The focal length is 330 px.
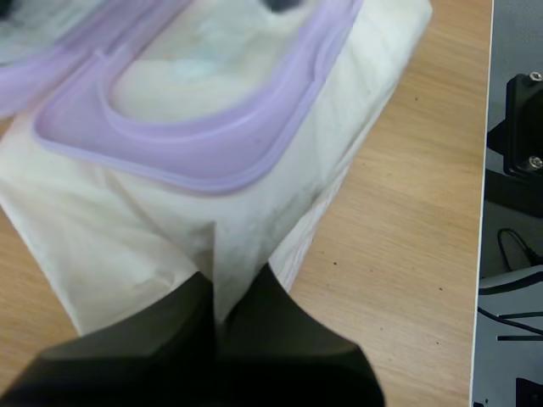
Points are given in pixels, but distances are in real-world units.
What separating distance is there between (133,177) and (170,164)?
19mm

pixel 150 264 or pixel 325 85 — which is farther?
pixel 325 85

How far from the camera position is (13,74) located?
188mm

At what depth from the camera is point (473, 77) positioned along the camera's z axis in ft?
0.73

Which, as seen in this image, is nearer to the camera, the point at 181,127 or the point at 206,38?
the point at 181,127

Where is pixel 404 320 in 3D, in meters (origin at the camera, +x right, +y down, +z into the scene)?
(0.058, 0.055, 0.150)

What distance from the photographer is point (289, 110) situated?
0.618 ft

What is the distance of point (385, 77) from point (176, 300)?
19.6 cm

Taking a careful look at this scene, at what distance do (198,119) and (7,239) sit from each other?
0.11 m

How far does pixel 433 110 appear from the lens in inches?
8.04

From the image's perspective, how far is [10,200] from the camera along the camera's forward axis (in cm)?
15.9

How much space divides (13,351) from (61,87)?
0.14 meters

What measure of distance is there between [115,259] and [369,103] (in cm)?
17.0

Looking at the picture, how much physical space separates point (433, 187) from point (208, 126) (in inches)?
5.08

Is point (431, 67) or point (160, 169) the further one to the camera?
point (431, 67)

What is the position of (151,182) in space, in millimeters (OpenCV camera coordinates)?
(-62, -10, 162)

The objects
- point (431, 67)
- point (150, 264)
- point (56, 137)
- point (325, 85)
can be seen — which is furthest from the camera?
point (431, 67)

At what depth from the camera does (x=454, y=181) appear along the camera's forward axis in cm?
18.6

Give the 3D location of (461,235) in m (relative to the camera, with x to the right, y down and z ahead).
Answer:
(0.097, 0.017, 0.172)

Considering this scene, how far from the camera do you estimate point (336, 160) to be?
191 millimetres

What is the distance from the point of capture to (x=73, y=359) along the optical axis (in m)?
0.05

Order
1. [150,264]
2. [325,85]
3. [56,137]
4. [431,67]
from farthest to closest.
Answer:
[431,67], [325,85], [56,137], [150,264]

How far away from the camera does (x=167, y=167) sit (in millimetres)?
171
